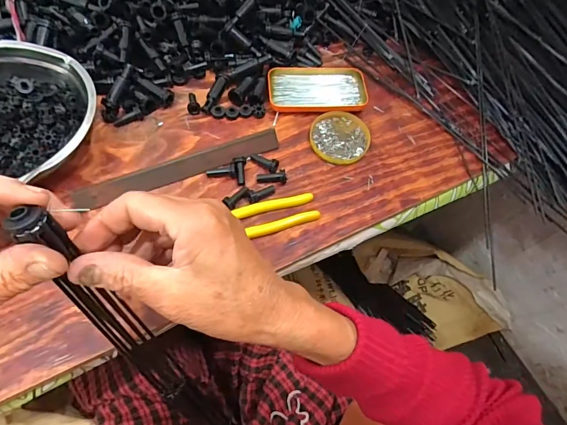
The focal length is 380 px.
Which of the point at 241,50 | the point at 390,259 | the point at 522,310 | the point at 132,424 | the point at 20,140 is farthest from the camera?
the point at 390,259

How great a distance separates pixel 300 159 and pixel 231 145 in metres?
0.095

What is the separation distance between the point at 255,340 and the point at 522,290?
3.432 feet

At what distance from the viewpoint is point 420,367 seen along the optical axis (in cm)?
27.2

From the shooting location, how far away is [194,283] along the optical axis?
0.700 feet

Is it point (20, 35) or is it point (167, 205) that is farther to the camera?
point (20, 35)

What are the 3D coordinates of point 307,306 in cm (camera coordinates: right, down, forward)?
(1.5, 5.9, 24.1)

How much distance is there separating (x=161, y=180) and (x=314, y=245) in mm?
214

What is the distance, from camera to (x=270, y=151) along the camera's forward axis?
1.743ft

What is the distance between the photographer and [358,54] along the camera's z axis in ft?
2.007

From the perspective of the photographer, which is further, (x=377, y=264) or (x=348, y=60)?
(x=377, y=264)

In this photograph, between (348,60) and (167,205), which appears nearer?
(167,205)

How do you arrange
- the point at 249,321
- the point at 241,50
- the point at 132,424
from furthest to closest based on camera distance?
the point at 241,50 > the point at 132,424 > the point at 249,321

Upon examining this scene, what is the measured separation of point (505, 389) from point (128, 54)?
59.1 centimetres

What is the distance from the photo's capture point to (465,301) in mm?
1132

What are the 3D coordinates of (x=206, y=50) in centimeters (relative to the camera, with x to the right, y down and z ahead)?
(-11.5, -24.3, 57.5)

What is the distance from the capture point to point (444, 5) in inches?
24.24

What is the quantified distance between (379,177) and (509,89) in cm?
23.1

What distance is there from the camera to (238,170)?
0.496 m

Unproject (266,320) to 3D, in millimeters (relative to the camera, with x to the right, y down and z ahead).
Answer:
(-10, 64, 226)

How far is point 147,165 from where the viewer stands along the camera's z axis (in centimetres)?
50.1

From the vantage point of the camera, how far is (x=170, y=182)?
49.7 centimetres

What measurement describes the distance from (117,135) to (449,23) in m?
0.537
